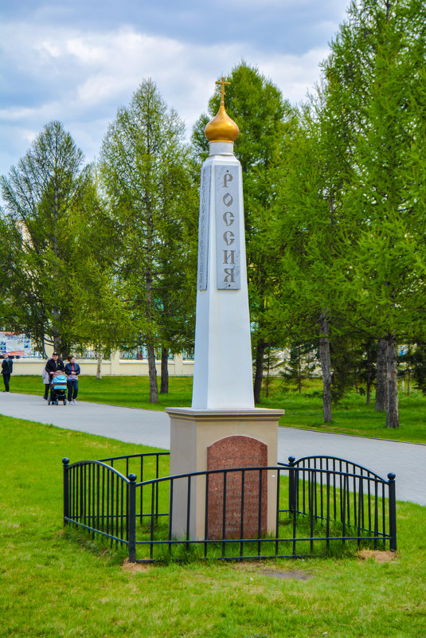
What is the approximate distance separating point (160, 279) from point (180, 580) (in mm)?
24461

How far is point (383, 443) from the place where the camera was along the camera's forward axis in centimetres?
1574

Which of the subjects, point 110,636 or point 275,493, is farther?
point 275,493

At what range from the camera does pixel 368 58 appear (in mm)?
20109

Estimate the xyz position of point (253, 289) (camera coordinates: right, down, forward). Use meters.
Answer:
(1.40, -1.02, 26.20)

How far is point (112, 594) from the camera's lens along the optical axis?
5512 millimetres

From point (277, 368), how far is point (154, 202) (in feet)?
34.1

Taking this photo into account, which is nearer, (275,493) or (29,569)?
(29,569)

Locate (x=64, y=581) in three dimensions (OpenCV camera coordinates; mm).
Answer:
(-1156, 2040, 5891)

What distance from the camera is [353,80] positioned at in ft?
66.4

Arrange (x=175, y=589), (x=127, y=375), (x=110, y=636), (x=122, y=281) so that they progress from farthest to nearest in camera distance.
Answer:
(x=127, y=375), (x=122, y=281), (x=175, y=589), (x=110, y=636)

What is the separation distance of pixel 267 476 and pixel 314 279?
12.6m

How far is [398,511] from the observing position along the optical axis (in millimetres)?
8703

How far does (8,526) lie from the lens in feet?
26.3

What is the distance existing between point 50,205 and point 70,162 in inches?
106

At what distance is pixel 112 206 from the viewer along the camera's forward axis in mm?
28609

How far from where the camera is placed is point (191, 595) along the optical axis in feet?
17.9

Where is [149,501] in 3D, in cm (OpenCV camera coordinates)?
(-80, 230, 958)

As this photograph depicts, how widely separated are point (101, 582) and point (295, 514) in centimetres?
187

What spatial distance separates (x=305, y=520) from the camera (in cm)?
823

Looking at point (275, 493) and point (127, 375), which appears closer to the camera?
point (275, 493)

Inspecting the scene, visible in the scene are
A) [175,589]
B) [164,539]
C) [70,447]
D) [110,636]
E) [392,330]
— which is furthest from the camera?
[392,330]

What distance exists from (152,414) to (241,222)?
15481 millimetres
